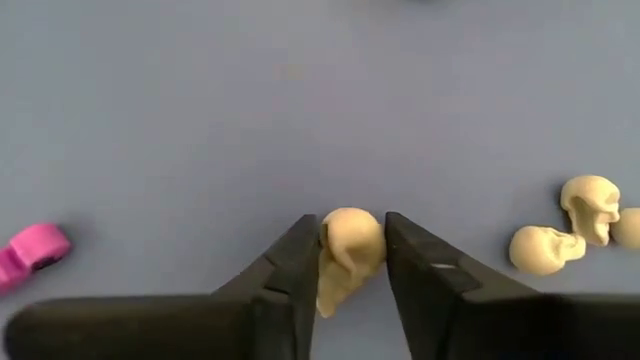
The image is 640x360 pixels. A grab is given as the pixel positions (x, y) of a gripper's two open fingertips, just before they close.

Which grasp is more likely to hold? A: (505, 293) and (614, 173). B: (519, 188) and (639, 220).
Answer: A

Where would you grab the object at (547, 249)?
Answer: [[497, 315], [614, 144]]

